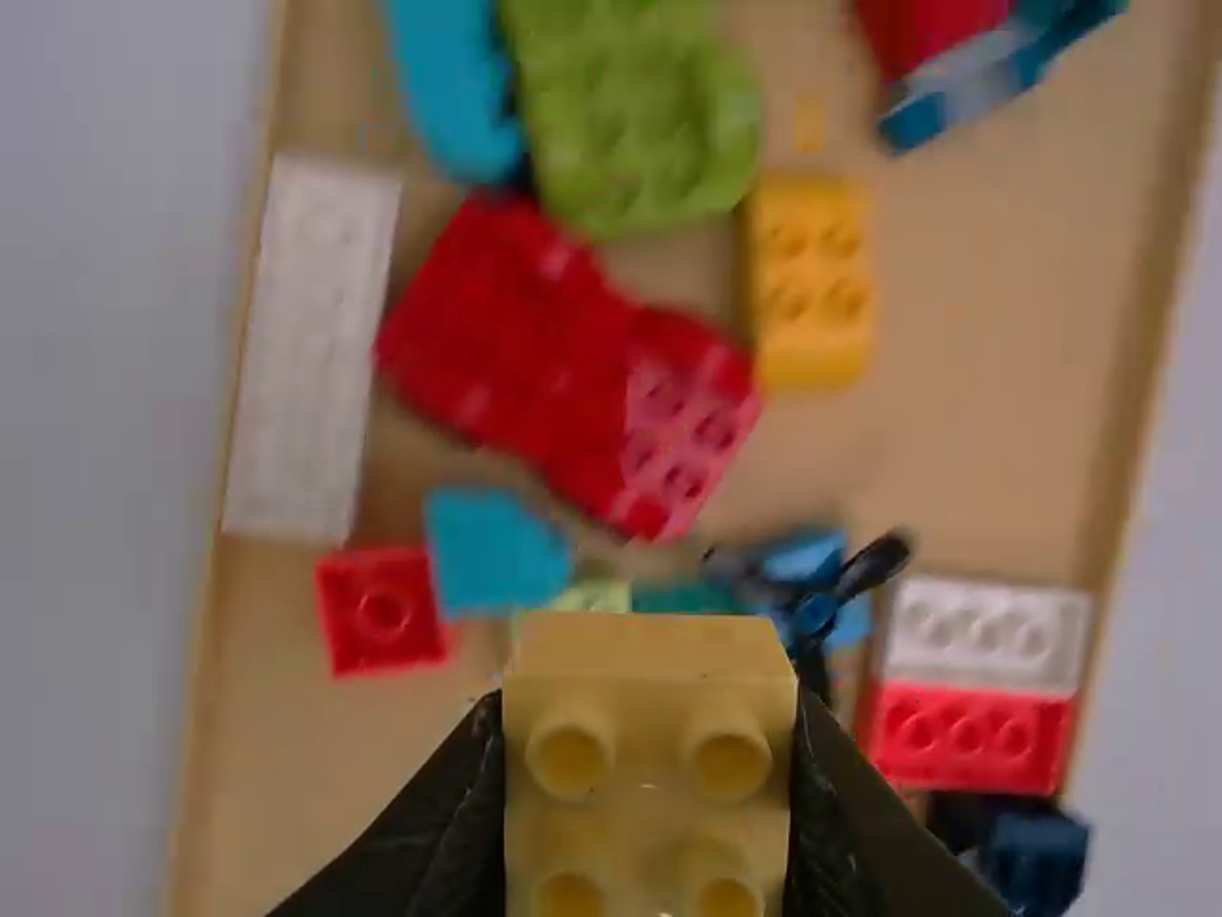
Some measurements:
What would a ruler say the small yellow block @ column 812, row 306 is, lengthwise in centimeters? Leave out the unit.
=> 5.8
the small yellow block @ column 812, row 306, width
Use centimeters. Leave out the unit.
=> 3.4
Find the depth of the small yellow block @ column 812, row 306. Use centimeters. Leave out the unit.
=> 20.2
